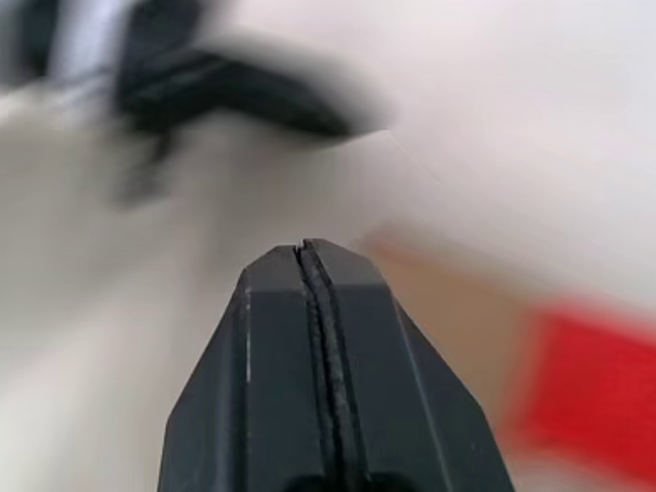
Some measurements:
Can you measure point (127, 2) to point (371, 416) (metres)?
0.185

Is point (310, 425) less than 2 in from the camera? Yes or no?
No

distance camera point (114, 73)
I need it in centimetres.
20.9

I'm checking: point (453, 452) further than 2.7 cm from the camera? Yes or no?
Yes

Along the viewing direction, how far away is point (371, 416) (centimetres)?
6.2

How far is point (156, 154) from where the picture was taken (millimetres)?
254

